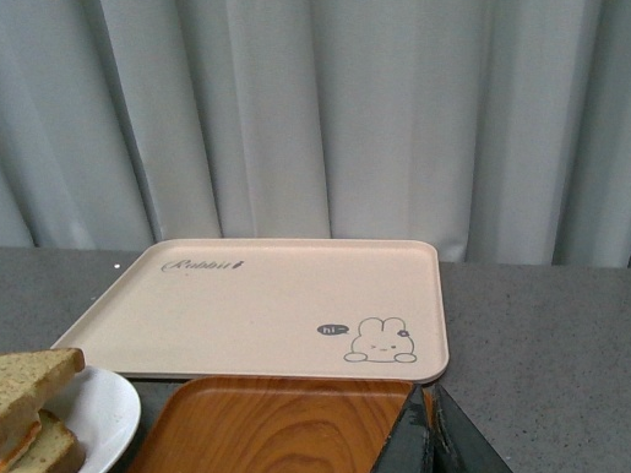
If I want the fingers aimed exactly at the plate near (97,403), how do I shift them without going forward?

226 millimetres to the left, 200 millimetres down

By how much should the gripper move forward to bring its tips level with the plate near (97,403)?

approximately 206 millimetres

